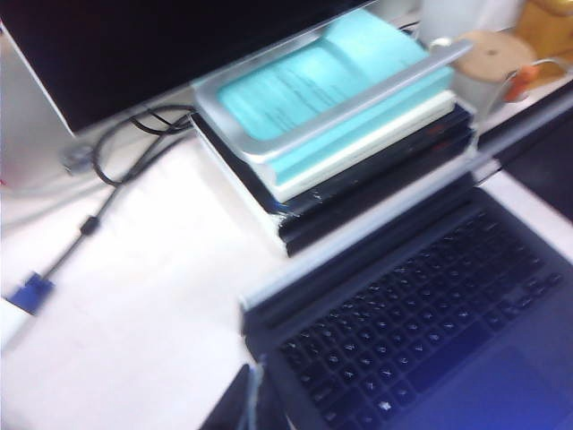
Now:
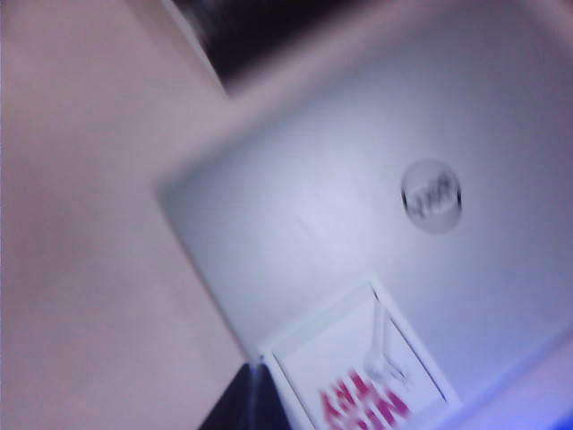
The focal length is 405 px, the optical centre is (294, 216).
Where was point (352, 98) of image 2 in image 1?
[377, 265]
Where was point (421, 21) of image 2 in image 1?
[419, 209]
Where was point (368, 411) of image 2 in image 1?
out of view
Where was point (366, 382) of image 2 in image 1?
out of view
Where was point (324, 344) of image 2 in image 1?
out of view
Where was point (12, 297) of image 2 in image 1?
out of view
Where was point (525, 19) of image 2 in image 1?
[493, 208]
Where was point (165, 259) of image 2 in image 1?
hidden
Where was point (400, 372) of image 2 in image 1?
out of view
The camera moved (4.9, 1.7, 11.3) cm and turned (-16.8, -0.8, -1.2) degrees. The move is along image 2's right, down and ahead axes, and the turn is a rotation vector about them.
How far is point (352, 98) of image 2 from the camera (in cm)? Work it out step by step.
Match in image 1: (377, 265)
Lens distortion: small
Corrected for the turn = (377, 265) rotated by (16.8, 0.8, 1.2) degrees = (384, 147)
Parallax in y = 147 − 98 = 49 px
Pixels from centre = 147 − 216 = -69 px
Depth = (focal length × move down − pixels from centre × move ahead) ÷ parallax = (405 × 1.7 − (-69) × 11.3) ÷ 49 = (688.5 − (-779.7)) ÷ 49 = 1468.2 ÷ 49 = 30.0 cm
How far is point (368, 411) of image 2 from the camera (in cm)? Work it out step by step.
Match in image 1: out of view, so can't triangulate
Estimated depth ≈ 24.3 cm
